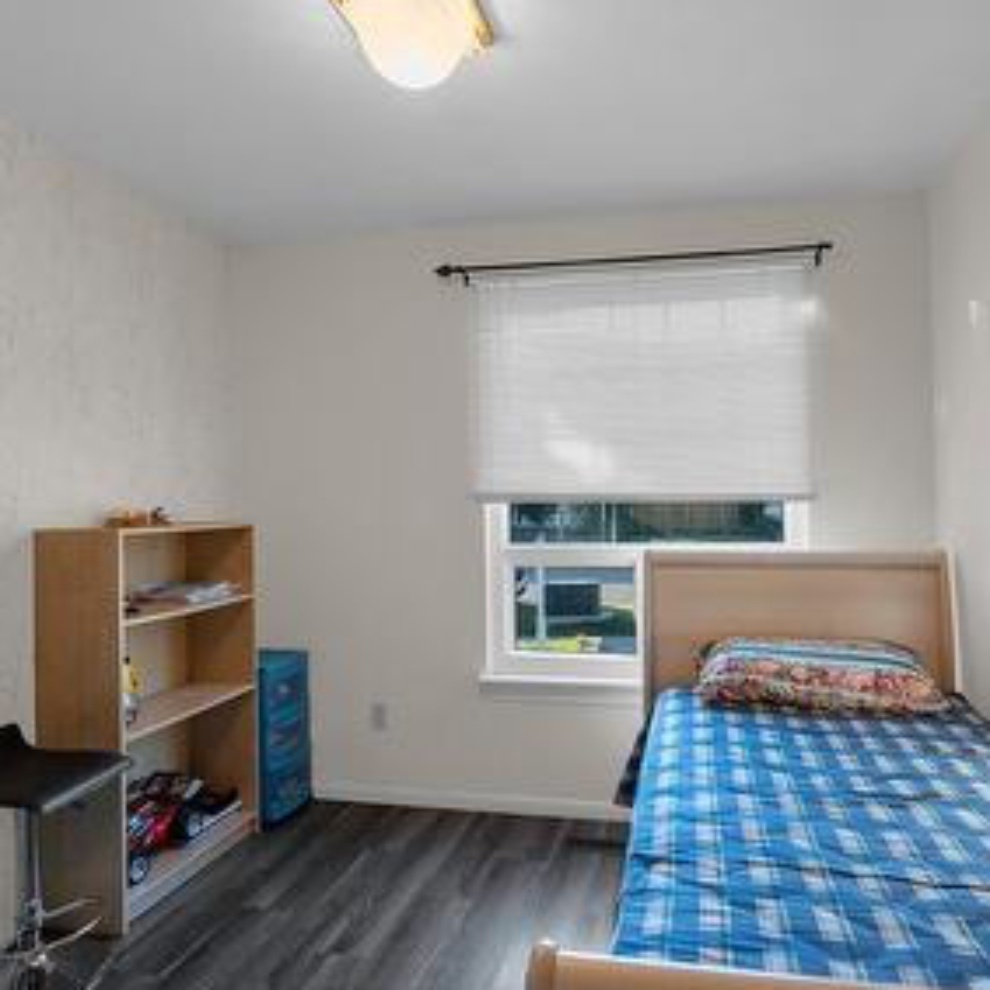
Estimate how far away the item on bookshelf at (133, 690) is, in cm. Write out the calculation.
Edge pixels: (129, 654), (130, 726)
Physical size ≈ 25.8 cm
Apparent size = sqrt((130 - 129)^2 + (726 - 654)^2) = 72 px
Focal length ≈ 760 px
Depth = focal length * physical size / apparent size = 760 * 25.8 / 72 = 272.3 cm
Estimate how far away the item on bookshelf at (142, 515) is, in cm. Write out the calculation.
Edge pixels: (103, 519), (172, 517)
Physical size ≈ 24.5 cm
Apparent size = sqrt((172 - 103)^2 + (519 - 517)^2) = 69 px
Depth = focal length * physical size / apparent size = 760 * 24.5 / 69 = 269.9 cm
